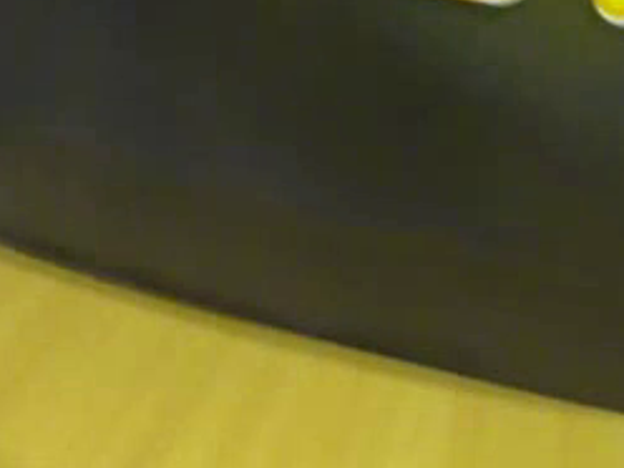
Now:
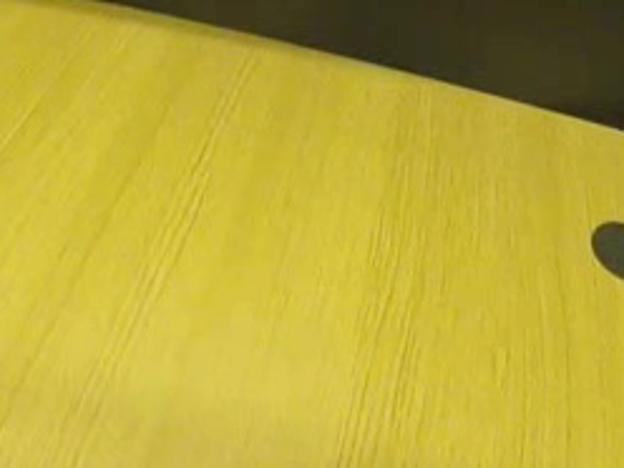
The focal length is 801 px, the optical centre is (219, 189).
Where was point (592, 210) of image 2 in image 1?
out of view
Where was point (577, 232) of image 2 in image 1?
out of view
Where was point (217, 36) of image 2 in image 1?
[497, 389]
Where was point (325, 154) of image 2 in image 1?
out of view
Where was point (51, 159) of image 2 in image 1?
out of view
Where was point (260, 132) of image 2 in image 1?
out of view
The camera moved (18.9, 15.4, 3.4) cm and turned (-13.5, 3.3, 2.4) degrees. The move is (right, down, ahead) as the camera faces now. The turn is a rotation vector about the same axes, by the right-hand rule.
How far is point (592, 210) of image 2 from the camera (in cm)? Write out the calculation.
Match in image 1: out of view, so can't triangulate
Depth: about 48.8 cm
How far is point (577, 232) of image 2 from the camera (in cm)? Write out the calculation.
Match in image 1: out of view, so can't triangulate
Depth: about 47.2 cm
